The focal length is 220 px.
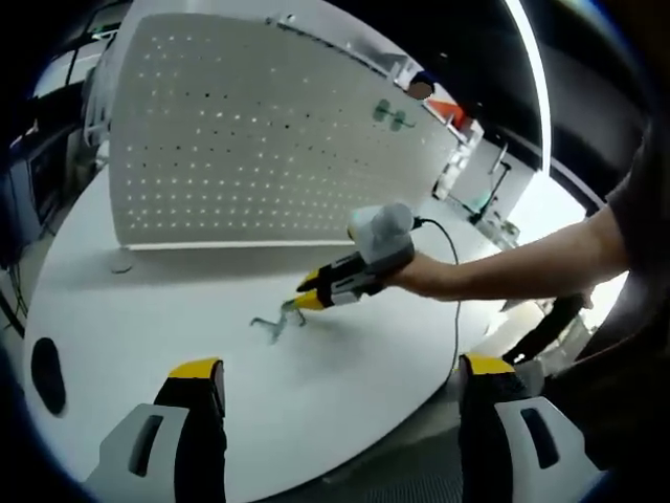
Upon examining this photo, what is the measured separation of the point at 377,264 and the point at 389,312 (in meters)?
0.20

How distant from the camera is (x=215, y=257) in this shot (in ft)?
1.12

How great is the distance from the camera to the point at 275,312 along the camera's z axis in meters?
0.31

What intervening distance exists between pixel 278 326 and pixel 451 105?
15.565 feet

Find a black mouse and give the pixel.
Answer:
[47, 369]

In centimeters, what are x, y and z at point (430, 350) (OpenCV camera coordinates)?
(17.5, 18.0, 37.1)

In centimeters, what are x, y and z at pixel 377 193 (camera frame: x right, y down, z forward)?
(8.7, -14.0, 48.1)

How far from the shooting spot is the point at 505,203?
12.675 feet

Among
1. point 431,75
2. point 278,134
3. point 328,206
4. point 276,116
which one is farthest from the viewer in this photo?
point 431,75

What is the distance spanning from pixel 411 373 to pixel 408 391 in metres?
0.04

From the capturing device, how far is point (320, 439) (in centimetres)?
19.0

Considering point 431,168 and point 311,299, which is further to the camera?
point 431,168

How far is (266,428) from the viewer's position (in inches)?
7.07

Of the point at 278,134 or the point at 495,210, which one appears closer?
the point at 278,134

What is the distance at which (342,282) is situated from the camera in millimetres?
288

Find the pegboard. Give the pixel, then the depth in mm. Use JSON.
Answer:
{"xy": [262, 136], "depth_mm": 275}

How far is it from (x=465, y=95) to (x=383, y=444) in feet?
15.11

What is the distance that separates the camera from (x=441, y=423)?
0.804ft

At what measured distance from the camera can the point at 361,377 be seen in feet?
0.92
